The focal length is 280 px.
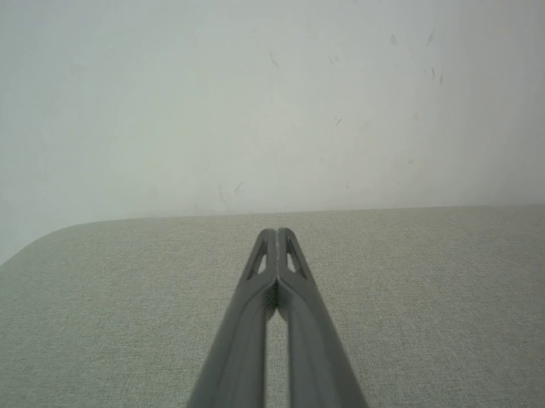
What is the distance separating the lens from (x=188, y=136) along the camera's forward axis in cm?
54.0

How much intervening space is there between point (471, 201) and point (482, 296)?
0.426 meters

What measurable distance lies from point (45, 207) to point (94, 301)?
469 mm

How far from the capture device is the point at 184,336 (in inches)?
9.62

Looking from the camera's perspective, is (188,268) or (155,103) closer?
(188,268)

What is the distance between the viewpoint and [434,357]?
0.209 meters

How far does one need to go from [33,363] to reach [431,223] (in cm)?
46.0

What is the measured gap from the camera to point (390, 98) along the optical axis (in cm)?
49.2

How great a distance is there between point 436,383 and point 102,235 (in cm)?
45.4

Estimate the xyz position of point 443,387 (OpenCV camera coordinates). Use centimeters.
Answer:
(12.0, 13.0, 19.0)

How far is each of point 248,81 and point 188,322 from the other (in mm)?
395

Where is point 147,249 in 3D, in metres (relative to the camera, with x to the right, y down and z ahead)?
(-0.167, 0.060, 0.384)

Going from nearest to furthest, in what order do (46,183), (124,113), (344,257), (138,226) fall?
(344,257), (138,226), (124,113), (46,183)

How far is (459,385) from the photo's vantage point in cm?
19.0

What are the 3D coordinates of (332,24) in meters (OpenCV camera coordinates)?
(0.096, -0.292, 0.437)

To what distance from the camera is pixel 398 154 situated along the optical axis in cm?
54.7

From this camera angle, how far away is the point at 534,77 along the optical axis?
465 mm

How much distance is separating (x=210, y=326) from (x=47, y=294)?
20.3 cm

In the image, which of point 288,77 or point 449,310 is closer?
point 449,310

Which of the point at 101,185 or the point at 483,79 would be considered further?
the point at 101,185

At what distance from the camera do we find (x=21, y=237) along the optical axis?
674 millimetres

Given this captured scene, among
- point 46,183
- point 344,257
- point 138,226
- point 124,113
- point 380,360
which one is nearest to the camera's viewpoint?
point 380,360

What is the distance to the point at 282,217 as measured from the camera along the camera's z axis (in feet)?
1.461
